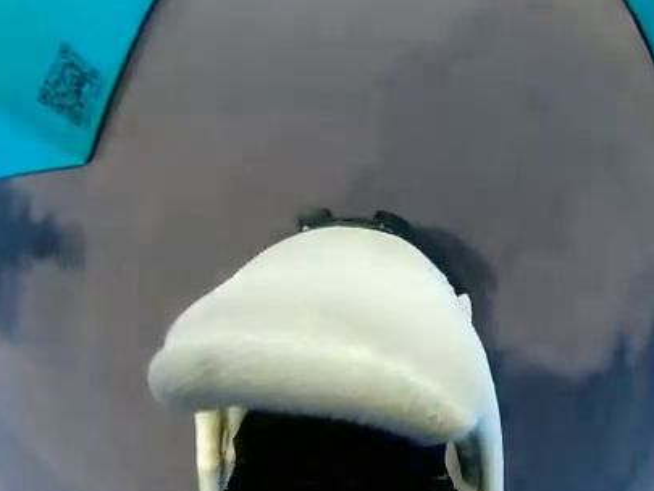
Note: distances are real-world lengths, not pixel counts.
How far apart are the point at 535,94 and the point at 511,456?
0.191 metres

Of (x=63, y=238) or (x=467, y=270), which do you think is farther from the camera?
(x=63, y=238)

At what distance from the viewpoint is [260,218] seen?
0.159 m

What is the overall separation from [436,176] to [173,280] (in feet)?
0.456

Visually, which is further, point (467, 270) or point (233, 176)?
point (233, 176)

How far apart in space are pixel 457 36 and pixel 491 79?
35mm

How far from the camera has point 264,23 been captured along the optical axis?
0.179 metres

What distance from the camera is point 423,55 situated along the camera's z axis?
0.161 m

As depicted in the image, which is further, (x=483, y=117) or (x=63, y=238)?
(x=63, y=238)

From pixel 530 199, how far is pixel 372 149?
0.081 m

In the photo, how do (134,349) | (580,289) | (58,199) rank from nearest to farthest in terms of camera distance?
(580,289) < (134,349) < (58,199)

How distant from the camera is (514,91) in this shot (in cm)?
15.1

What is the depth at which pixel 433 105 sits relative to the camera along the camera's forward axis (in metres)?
0.156

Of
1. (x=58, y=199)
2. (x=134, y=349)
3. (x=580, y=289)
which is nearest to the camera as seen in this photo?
(x=580, y=289)

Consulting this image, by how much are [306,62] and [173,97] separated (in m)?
0.083

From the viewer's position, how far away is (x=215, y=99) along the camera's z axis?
0.174 meters

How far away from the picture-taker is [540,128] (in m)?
0.146

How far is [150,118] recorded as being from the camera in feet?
0.590

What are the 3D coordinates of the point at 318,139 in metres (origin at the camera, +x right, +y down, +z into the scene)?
(-0.004, -0.052, 0.161)

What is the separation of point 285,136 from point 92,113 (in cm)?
14.0

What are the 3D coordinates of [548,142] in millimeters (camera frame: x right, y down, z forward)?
(114, -54, 144)

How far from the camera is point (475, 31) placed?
6.27 inches

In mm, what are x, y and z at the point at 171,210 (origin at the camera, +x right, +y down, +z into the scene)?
(-82, -19, 167)
